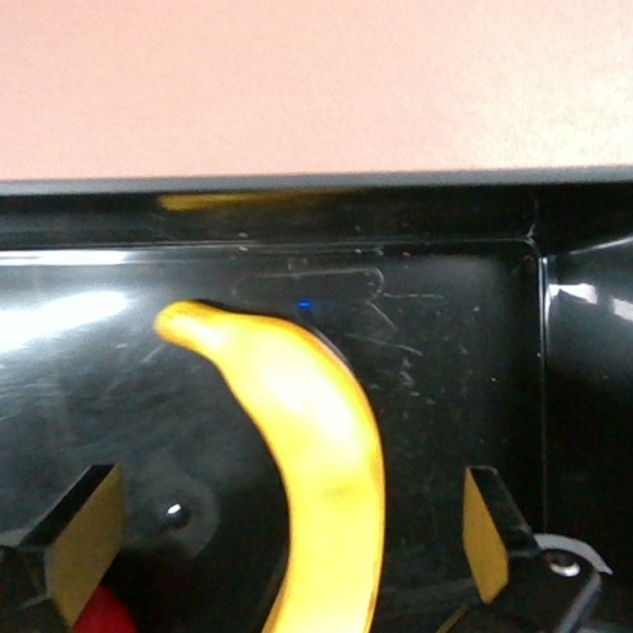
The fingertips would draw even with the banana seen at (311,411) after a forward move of 0.033 metres.
